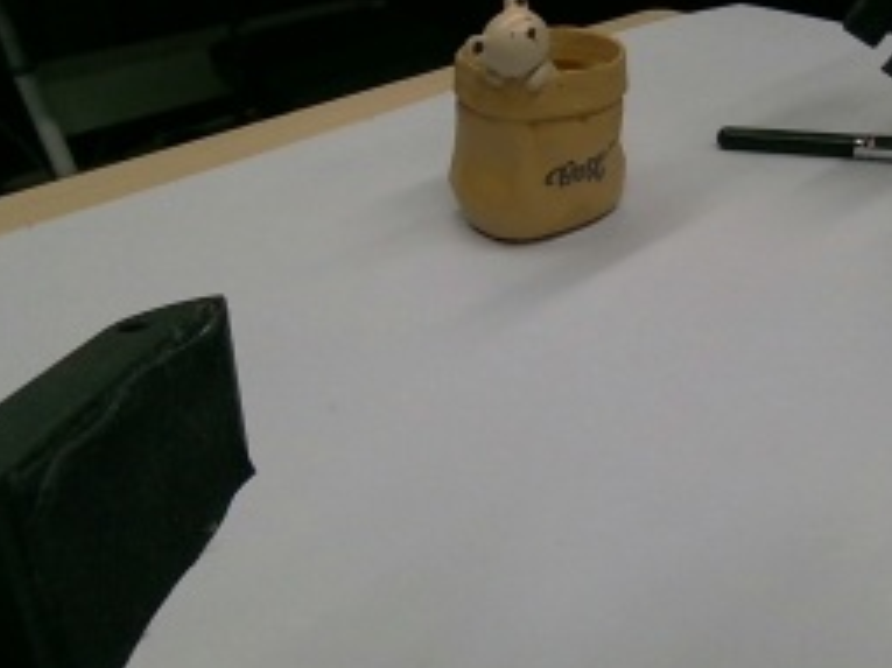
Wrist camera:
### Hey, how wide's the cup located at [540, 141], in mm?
Around 74 mm across.

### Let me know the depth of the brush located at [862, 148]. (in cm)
The depth is 41.8 cm.

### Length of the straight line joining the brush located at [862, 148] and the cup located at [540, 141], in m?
About 0.198 m, straight-line.

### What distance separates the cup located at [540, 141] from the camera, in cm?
It's 32.8 cm away.

